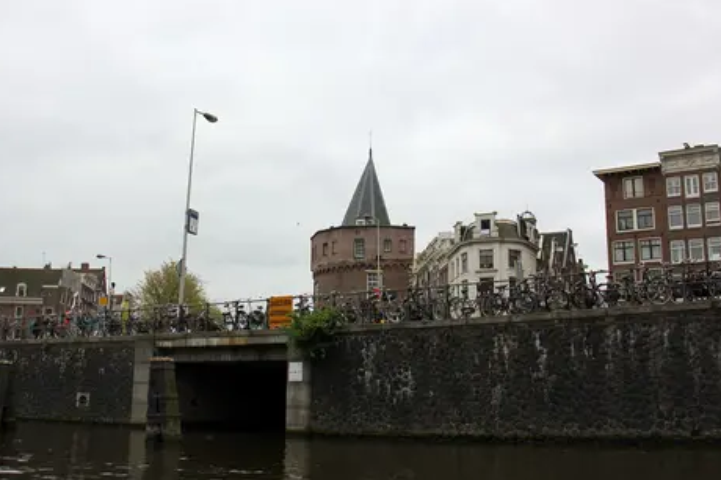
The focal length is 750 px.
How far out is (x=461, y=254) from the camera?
234ft

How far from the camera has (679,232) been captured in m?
62.6

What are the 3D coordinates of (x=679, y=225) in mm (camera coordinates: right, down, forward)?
(27017, -1250, 62767)

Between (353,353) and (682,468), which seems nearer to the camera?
(682,468)

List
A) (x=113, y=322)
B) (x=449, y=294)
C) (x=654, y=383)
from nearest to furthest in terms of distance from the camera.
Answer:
1. (x=654, y=383)
2. (x=449, y=294)
3. (x=113, y=322)

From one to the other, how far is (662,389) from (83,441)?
19.4 m

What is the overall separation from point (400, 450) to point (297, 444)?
14.8ft

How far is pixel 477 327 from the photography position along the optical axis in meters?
25.9

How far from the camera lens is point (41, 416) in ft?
122

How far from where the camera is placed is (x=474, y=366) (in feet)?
84.1

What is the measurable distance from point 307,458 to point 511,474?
20.9 feet

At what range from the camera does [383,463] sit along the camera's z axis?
19465 mm

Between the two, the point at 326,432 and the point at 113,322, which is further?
the point at 113,322

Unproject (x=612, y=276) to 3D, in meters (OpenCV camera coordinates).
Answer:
(8.47, 1.24, 25.02)

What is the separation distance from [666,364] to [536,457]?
215 inches

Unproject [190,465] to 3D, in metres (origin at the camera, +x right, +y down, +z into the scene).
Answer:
(-4.40, 5.83, 19.56)

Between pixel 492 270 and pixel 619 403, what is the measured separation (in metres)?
45.1

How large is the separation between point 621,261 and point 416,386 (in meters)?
43.2

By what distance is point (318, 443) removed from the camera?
85.5 feet

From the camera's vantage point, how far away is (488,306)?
26.4m

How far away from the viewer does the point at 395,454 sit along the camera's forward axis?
71.8 ft

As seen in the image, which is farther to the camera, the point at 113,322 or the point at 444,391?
the point at 113,322

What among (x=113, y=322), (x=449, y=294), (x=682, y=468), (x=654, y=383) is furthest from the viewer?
(x=113, y=322)
